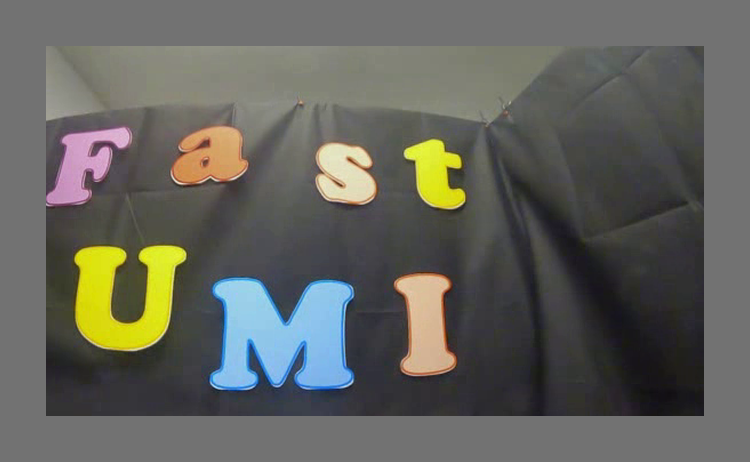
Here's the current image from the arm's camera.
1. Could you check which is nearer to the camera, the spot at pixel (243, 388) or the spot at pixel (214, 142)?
Pretty sure it's the spot at pixel (243, 388).
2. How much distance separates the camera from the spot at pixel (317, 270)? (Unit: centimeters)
I'd estimate 91.6 cm.
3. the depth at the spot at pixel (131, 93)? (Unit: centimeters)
207.9 cm, roughly.
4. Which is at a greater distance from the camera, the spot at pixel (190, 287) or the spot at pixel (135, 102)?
The spot at pixel (135, 102) is the farther one.
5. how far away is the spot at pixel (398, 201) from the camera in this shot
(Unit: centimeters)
Its depth is about 107.3 cm.
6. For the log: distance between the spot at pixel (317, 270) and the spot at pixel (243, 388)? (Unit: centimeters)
Somewhere around 37.5 cm.
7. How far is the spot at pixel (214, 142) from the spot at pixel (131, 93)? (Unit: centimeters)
About 177.8 cm.
